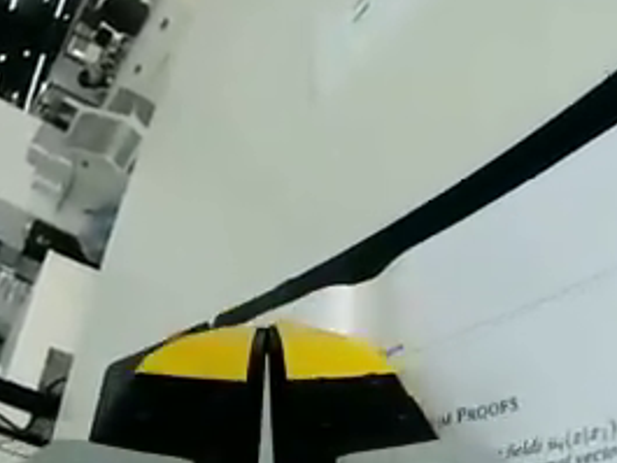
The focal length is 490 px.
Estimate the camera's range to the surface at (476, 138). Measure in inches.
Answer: 4.7 inches, roughly.
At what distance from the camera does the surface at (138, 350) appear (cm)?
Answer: Its depth is about 29.7 centimeters.
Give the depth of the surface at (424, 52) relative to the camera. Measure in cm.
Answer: Roughly 15.2 centimeters from the viewpoint.
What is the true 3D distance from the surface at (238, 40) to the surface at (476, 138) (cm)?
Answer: The distance is about 33.1 centimeters.
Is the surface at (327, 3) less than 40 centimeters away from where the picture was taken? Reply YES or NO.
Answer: YES.
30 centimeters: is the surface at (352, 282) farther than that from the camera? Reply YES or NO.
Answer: NO.
